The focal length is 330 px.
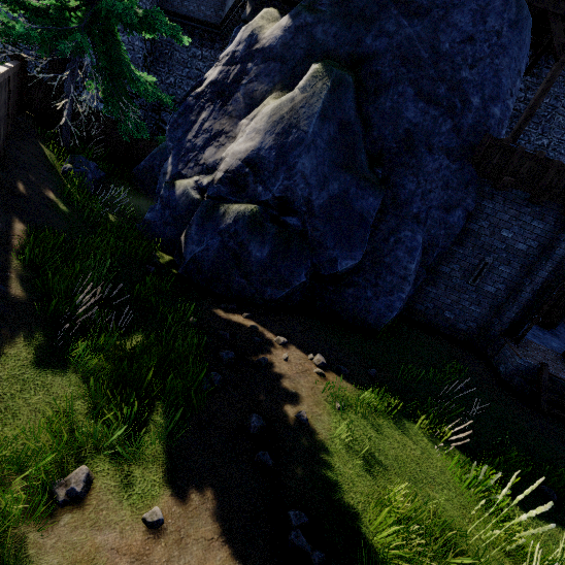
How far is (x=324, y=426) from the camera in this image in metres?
5.41

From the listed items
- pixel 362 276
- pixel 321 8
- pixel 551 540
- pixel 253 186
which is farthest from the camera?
pixel 321 8

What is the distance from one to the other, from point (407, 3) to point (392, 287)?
819 cm

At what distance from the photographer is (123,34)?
2048cm

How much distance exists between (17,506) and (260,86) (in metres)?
10.4

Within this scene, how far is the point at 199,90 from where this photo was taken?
10557 mm

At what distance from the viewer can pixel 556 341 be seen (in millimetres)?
13054

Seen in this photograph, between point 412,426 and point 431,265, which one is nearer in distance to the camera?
point 412,426

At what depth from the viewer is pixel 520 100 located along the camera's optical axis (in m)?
14.9

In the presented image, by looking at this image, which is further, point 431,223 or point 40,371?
point 431,223

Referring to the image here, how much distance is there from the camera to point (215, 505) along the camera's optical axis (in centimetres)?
383

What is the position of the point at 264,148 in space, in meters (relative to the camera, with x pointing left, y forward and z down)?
(0.47, 8.33, -3.37)

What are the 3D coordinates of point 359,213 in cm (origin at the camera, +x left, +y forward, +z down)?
(-199, 879, -180)

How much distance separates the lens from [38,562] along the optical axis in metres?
2.78

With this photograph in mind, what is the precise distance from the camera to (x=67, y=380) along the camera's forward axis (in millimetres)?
4314

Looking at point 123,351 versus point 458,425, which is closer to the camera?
point 123,351

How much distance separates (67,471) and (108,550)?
949mm

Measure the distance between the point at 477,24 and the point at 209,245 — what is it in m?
9.47

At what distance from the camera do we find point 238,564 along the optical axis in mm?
3410

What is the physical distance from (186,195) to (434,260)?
784 centimetres

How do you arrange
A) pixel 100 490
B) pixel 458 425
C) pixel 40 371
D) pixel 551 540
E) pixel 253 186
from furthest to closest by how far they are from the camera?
pixel 253 186
pixel 458 425
pixel 551 540
pixel 40 371
pixel 100 490

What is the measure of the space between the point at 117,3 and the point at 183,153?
367 cm

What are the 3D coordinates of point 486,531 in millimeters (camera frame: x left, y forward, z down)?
(-2822, 4735, 3465)
